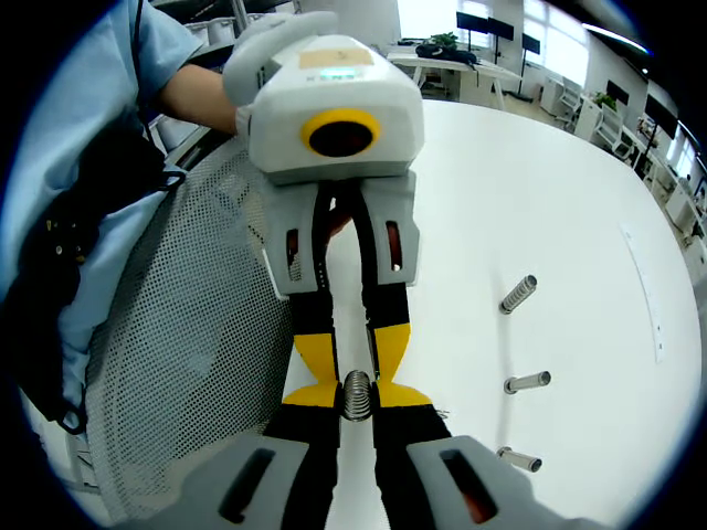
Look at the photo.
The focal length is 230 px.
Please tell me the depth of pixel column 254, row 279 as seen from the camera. Roughly 25.0 cm.
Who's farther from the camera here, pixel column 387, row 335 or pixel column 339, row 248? The more distant is pixel column 339, row 248.
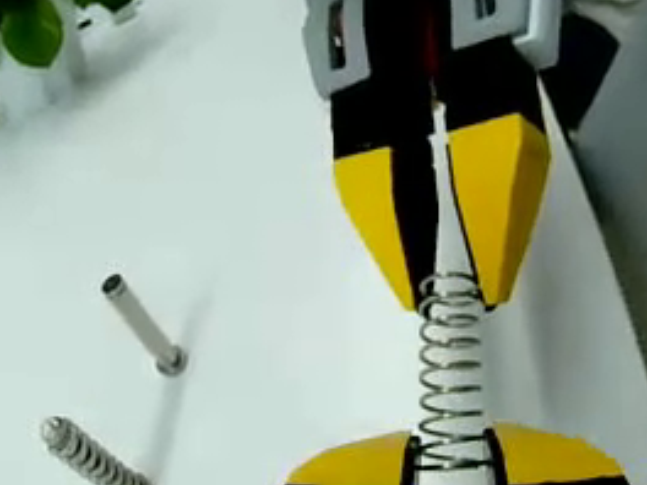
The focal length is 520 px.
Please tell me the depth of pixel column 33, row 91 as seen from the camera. Roughly 57.3 cm.
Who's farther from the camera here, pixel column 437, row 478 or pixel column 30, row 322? The more distant is pixel column 30, row 322.
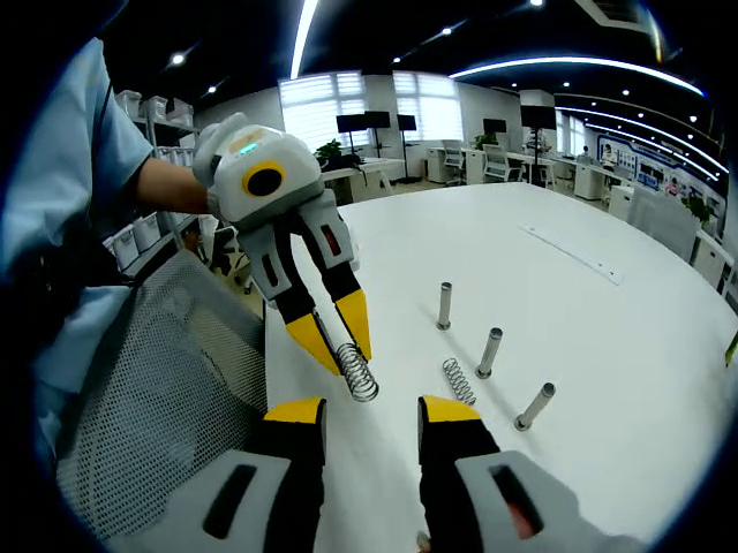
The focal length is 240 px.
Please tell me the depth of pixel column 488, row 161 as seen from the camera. Roughly 303.6 cm.
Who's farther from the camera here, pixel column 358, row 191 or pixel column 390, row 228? The more distant is pixel column 358, row 191.
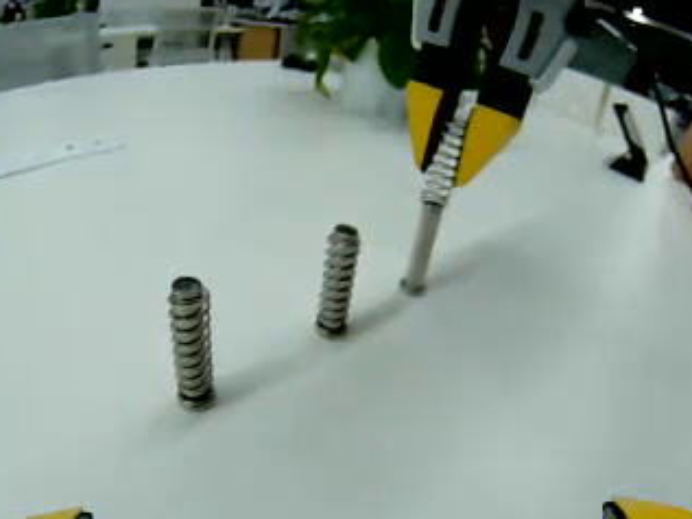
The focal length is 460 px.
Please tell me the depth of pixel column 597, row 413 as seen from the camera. Roughly 21.4 cm.
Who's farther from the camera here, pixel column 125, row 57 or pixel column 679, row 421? The more distant is pixel column 125, row 57.
